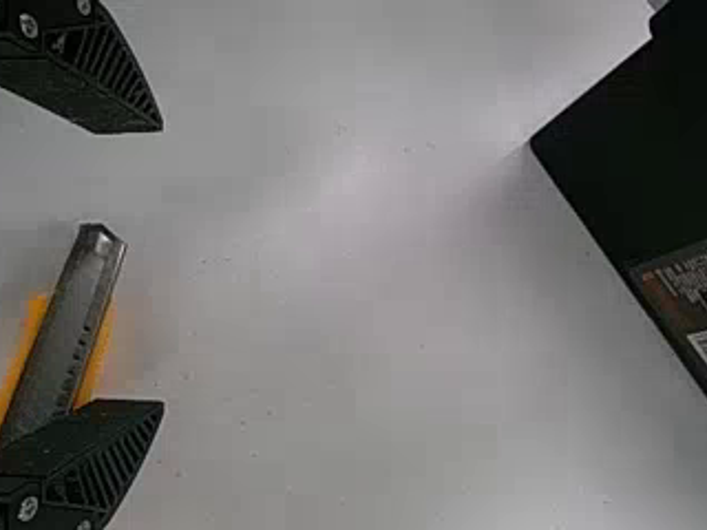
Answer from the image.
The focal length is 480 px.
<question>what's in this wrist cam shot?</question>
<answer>Two black gripper fingers at the left edge, a grey and yellow tool that looks like a utility knife by the lower one, and a black box-like object with a label on the right, all over a pale grey surface.</answer>
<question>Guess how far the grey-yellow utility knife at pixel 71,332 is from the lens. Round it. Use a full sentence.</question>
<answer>The camera's distance to the grey-yellow utility knife at pixel 71,332 comes out to 7 inches.</answer>
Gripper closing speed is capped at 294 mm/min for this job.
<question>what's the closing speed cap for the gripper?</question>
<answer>294 mm/min</answer>
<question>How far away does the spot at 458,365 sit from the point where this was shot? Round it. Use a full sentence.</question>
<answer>The distance between the lens and the spot at 458,365 is 10 inches.</answer>
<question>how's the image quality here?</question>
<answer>It's a bit soft and grainy, with a mild glare on the pale surface.</answer>
